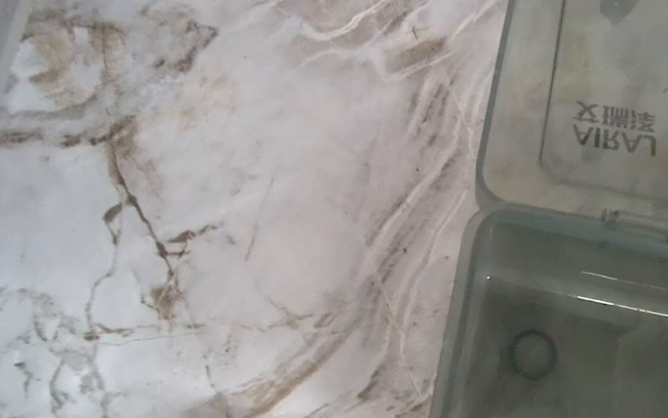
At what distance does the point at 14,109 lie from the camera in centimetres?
21.9

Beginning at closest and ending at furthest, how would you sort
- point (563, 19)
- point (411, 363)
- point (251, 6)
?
point (411, 363), point (563, 19), point (251, 6)

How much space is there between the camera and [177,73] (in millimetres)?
209

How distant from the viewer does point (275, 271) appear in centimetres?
17.6

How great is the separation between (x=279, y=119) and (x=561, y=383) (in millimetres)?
132

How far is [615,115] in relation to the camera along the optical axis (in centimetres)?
16.5

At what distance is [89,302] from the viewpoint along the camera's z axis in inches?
7.41

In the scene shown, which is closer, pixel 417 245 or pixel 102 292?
pixel 417 245

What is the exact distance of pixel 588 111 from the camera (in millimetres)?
167

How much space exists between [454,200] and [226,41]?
0.338ft

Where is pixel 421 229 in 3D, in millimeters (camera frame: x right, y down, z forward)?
(31, 7, 169)

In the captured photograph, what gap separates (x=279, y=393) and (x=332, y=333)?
0.085ft

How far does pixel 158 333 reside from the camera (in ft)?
0.587

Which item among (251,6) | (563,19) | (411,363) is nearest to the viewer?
(411,363)

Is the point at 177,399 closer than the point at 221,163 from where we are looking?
Yes

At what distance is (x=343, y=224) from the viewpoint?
0.176 m

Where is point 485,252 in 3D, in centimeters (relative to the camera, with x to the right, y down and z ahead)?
(5.2, 1.4, 16.1)

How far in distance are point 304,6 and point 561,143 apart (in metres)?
0.107

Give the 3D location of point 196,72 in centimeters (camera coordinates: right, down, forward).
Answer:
(-4.7, -4.4, 20.7)

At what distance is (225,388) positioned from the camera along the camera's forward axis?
0.549 ft

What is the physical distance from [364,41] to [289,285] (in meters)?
0.089

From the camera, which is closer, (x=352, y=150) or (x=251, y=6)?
(x=352, y=150)

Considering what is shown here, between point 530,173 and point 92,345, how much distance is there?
162 mm
